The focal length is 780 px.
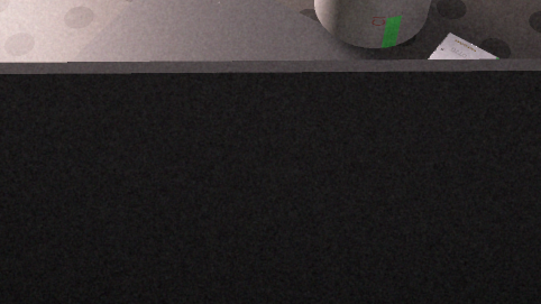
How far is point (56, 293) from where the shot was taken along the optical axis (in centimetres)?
37.4

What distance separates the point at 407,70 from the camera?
22.8cm

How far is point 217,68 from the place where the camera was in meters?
0.23

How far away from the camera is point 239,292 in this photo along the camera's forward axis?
14.72 inches

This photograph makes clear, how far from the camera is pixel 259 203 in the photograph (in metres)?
0.30

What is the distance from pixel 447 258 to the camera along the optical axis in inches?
13.47

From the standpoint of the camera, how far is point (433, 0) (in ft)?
1.76
